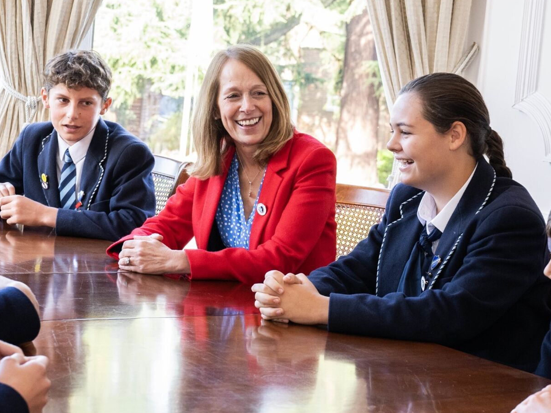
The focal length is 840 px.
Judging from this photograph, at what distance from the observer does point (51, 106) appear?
2811 millimetres

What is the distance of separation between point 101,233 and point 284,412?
1.48 metres

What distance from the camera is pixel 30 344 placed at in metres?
1.40

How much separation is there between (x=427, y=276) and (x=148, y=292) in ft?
2.06

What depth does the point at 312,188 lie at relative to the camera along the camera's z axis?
231 cm

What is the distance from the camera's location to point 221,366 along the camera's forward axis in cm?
137

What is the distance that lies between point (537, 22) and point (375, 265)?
195cm

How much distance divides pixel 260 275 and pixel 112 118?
2.47m

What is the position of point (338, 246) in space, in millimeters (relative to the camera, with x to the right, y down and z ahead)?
(200, 128, 2696)

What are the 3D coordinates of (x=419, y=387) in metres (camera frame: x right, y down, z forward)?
(0.23, 0.29, 1.35)

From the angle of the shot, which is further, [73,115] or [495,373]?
[73,115]

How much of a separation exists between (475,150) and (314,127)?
2.64 m

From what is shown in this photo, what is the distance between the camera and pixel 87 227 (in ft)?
8.31

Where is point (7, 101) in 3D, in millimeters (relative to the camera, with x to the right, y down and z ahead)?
(-1236, -484, 3838)

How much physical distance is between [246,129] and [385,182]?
2.21 metres

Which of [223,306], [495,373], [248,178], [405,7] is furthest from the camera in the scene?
[405,7]

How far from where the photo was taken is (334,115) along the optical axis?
4527 mm

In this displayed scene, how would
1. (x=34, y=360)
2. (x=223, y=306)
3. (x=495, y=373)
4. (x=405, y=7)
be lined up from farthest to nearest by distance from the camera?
(x=405, y=7), (x=223, y=306), (x=495, y=373), (x=34, y=360)

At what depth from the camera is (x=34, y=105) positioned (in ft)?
12.5

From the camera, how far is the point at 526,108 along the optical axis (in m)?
3.65

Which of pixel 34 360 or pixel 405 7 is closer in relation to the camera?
pixel 34 360

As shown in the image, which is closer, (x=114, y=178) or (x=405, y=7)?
(x=114, y=178)

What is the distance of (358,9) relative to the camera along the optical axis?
440 centimetres
